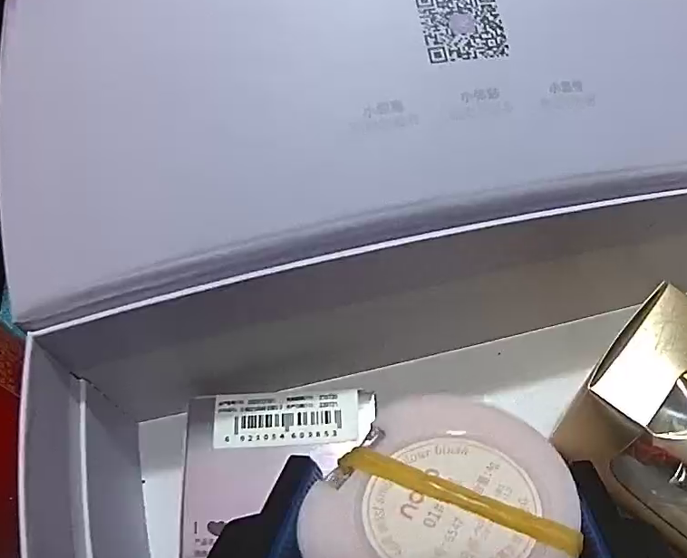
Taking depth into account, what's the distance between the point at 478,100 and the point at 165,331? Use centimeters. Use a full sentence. The Euclidean distance from the point at 478,100 to the point at 165,331 measures 8.4 centimeters.
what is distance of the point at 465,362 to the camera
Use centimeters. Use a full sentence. As far as I can tell, the point at 465,362 is 15.1 centimeters from the camera.
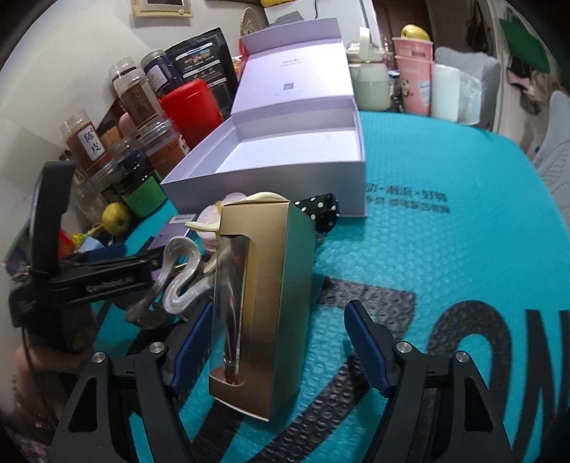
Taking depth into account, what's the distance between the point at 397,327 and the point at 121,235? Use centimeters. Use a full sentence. The Euclidean distance from the point at 397,327 to the point at 121,235 measures 39.4 centimeters.
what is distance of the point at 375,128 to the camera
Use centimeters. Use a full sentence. As far as I can tell, the point at 375,128 is 30.2 centimeters from the camera.
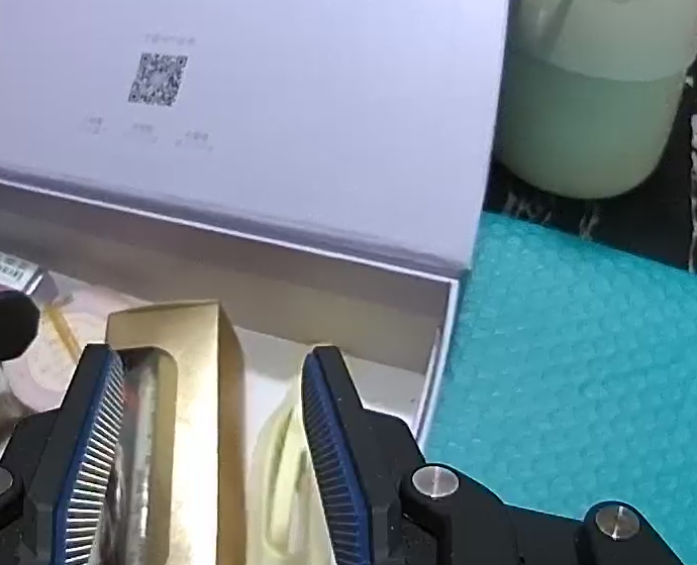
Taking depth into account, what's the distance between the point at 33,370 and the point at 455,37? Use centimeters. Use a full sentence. The Euclidean distance from the point at 33,370 to the point at 455,37 measures 18.4 centimeters.
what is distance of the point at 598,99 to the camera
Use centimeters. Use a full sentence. As far as I can tell, the point at 598,99 is 21.9 centimeters from the camera.
